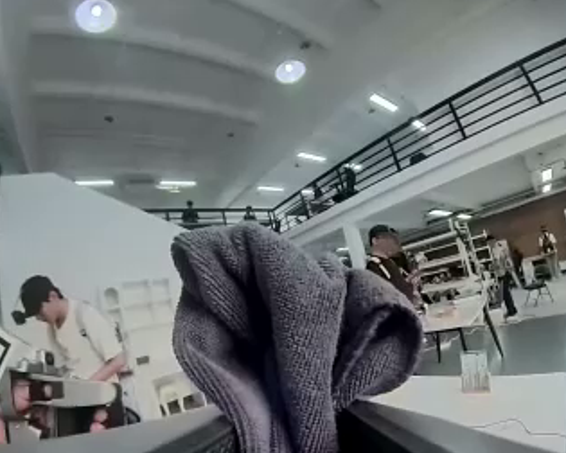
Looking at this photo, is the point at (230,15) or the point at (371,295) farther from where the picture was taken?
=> the point at (230,15)
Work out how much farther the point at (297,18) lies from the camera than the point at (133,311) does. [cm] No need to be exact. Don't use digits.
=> eighty-six centimetres
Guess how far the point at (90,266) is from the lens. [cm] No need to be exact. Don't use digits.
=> two hundred ninety-four centimetres
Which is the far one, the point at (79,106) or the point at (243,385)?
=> the point at (79,106)
